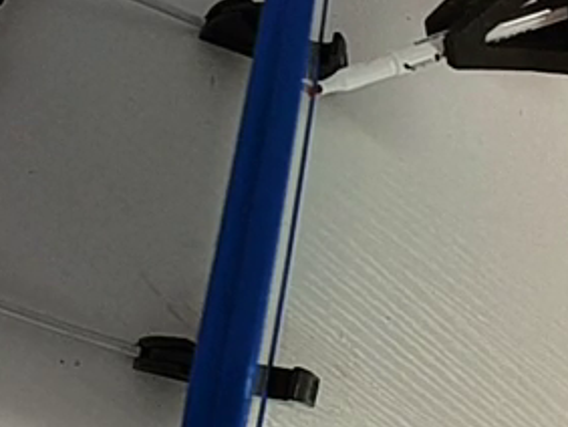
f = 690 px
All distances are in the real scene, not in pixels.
Point 405,85 and point 188,156 sit about 0.134 meters from each other.
The z-distance from the camera to point 411,117 is 0.359 meters.
The photo places point 341,341 at a depth of 0.304 meters.
Comparing how far point 405,85 and point 188,156 are from the camera, the nearer is point 188,156.
Taking depth into account, point 411,117 and point 391,63 are 0.122 meters apart.
